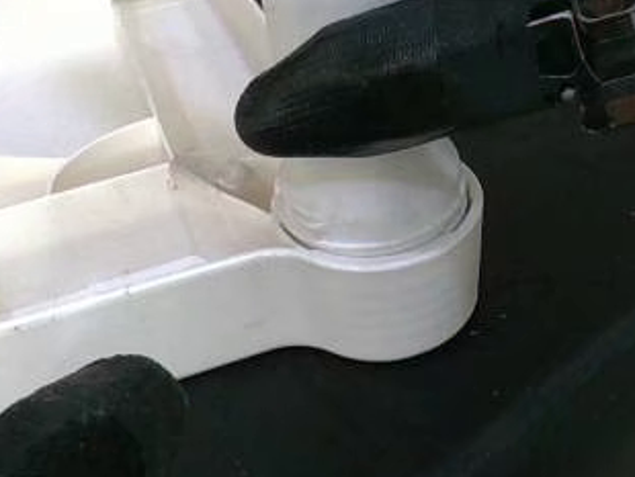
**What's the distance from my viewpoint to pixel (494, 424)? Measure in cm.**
Approximately 21.3 centimetres.

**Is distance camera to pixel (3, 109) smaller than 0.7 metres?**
yep

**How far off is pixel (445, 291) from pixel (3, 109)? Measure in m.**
They're about 0.227 metres apart.

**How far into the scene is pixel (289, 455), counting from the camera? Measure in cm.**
Around 21.4 centimetres.

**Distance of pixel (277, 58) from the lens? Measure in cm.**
The camera is 18.7 centimetres from pixel (277, 58).

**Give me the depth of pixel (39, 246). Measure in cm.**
Depth: 23.3 centimetres.

